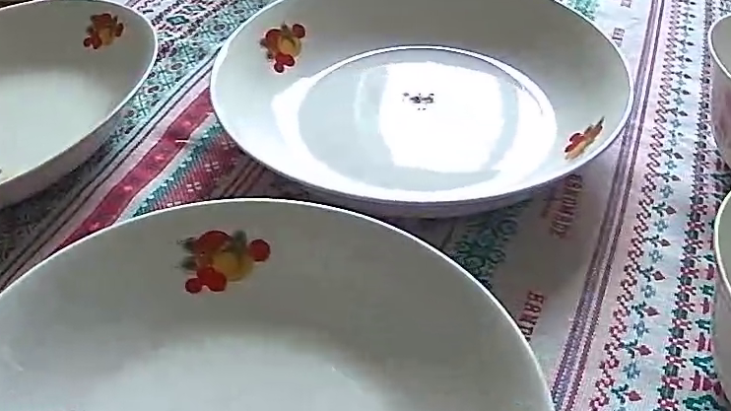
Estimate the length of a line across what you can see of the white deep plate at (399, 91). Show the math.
Actual span ≈ 17.7 cm
Opposite edges: (211, 93), (631, 93)
Apparent span = 631 - 211 = 420 px
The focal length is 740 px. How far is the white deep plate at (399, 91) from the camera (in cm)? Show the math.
Depth = focal length * actual span / apparent span = 740 * 17.7 / 420 = 31.2 cm
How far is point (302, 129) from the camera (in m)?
0.321
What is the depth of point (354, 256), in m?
0.237
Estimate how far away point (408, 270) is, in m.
0.228
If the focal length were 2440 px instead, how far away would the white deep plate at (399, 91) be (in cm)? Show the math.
Depth = focal length * actual span / apparent span = 2440 * 17.7 / 420 = 102.8 cm
